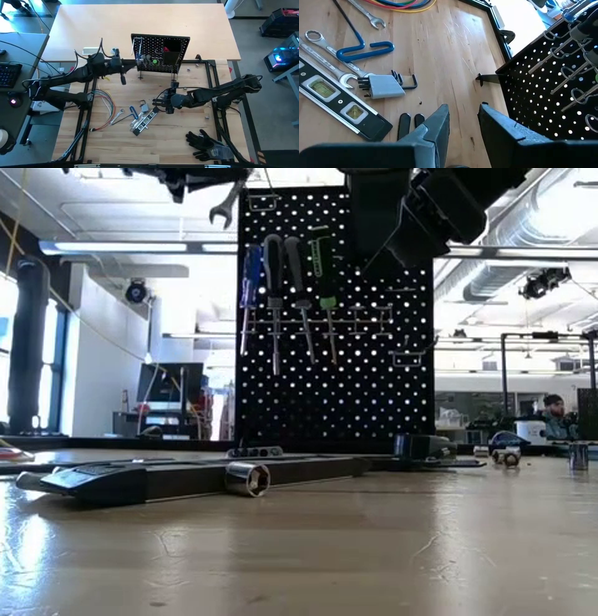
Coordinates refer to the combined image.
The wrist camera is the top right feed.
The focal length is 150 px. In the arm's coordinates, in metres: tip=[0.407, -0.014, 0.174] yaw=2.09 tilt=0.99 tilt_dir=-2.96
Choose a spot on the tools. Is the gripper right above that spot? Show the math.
Tools: pixel (343, 88)
Spot straight below the gripper: (407, 147)
Gap right in the image ≈ -0.113 m
Gap up in the image ≈ 0.074 m
Image right, in the arm's axes = (cos(yaw), sin(yaw)) = (cos(2.09), sin(2.09)) = (-0.496, 0.868)
Image up, in the arm's axes = (-sin(yaw), cos(yaw)) = (-0.868, -0.496)
Move = gap right × image right + gap up × image up = -0.113 × (-0.496, 0.868) + 0.074 × (-0.868, -0.496) = (-0.008, -0.135) m
New position = tip + move = (0.407, -0.014) + (-0.008, -0.135) = (0.399, -0.149) m
Length of the move = √((-0.008)² + (-0.135)²) = 0.135 m
Lined up (within 0.02 m)? 0.135 ≥ 0.02, so no
